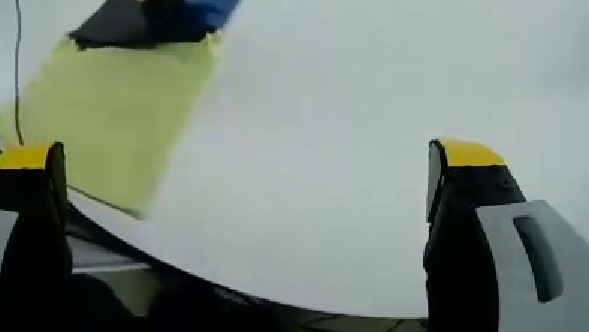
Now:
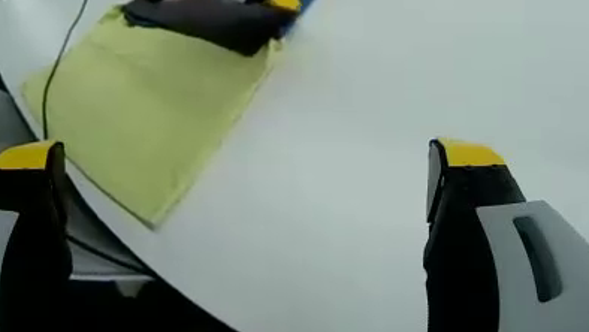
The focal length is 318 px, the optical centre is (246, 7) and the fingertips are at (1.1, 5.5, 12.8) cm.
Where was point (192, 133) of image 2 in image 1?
[156, 131]
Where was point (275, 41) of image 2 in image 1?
[213, 40]
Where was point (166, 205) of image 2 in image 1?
[147, 195]
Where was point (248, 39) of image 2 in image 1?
[188, 42]
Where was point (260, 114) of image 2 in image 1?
[211, 103]
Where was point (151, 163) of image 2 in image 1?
[125, 162]
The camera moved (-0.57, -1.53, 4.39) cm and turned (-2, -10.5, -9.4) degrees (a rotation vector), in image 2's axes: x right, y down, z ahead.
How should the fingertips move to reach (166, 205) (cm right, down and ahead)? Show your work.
Match in image 1: (147, 195)
Lens distortion: too large to triangulate
Depth ≈ 22.6 cm
Right of the camera ≈ -6.8 cm
Down from the camera ≈ 16.9 cm
From the fingertips = (right, down, depth) − fingertips = (-6.8, 16.9, 22.6) − (1.1, 5.5, 12.8) = (-7.9, 11.4, 9.8) cm
Would closing now pinch that exact spot? no
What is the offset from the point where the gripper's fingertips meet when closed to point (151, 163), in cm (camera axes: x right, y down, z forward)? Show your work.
Match in image 1: (125, 162)
Lens distortion: noticeable, but triangulation still works here
Without the rotation = (125, 162) rotated by (2, 10.5, 9.4) degrees = (168, 125)
Parallax in y = 125 − 163 = -38 px
Pixels from centre = 125 − 7 = 118 px
Depth = (focal length × move down − pixels from centre × move ahead) / parallax = (318 × (-1.53) − 118 × 4.39) / (-38) = (-486.54 − 518.02) / (-38) = -1004.56 / (-38) = 26.4 cm
Right of the camera ≈ -8.9 cm
Down from the camera ≈ 14.8 cm
From the fingertips = (right, down, depth) − fingertips = (-8.9, 14.8, 26.4) − (1.1, 5.5, 12.8) = (-10.0, 9.3, 13.6) cm
Would closing now pinch that exact spot? no
